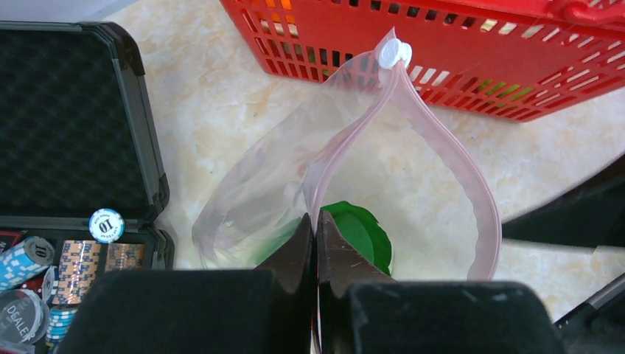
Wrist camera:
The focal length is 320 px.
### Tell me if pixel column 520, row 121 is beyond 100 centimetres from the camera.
No.

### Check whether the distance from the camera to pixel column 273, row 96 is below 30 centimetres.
No.

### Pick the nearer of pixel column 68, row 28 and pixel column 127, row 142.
Pixel column 68, row 28.

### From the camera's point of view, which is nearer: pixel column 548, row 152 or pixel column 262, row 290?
Pixel column 262, row 290.

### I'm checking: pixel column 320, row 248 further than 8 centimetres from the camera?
Yes.

